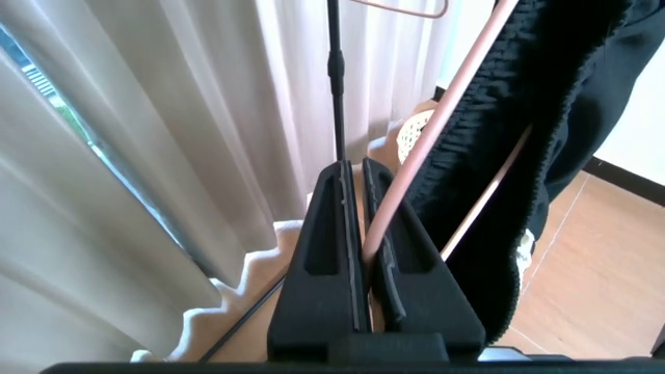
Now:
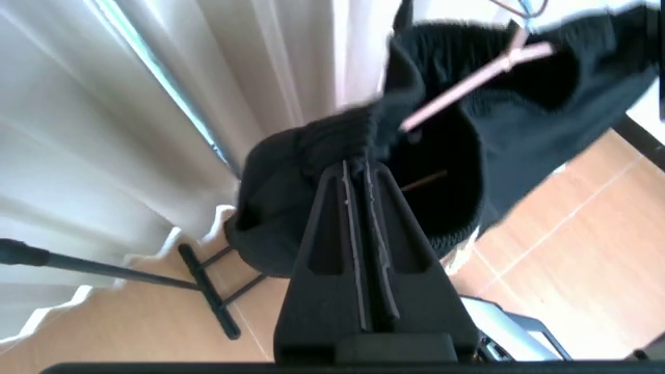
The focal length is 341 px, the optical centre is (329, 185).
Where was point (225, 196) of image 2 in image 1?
[194, 299]
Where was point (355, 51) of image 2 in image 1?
[304, 126]
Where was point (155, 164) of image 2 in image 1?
[106, 266]
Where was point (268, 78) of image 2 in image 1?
[221, 154]
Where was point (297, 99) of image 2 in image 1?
[256, 180]
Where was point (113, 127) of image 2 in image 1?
[53, 224]
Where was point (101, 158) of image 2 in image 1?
[37, 261]
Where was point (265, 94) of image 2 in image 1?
[221, 172]
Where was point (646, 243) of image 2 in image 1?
[632, 254]
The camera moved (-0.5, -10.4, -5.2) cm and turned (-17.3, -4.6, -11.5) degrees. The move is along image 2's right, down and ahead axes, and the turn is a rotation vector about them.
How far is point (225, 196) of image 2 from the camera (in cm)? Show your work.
In image 1: (194, 299)
Lens distortion: small
Corrected for the turn = (194, 299) rotated by (17.3, 4.6, 11.5) degrees = (221, 167)
Disparity in y = 167 - 196 = -29 px
Pixels from centre = 167 - 185 = -18 px
Depth = (focal length * move down - pixels from centre * move ahead) / disparity = (341 * (-10.4) - (-18) * (-5.2)) / (-29) = (-3546.4 - 93.6) / (-29) = -3640 / (-29) = 125.5 cm
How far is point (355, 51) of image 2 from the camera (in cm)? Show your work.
In image 1: (304, 126)
Lens distortion: small
Corrected for the turn = (304, 126) rotated by (17.3, 4.6, 11.5) degrees = (355, 10)
Disparity in y = 10 - 51 = -41 px
Pixels from centre = 10 - 185 = -175 px
Depth = (focal length * move down - pixels from centre * move ahead) / disparity = (341 * (-10.4) - (-175) * (-5.2)) / (-41) = (-3546.4 - 910) / (-41) = -4456.4 / (-41) = 108.7 cm
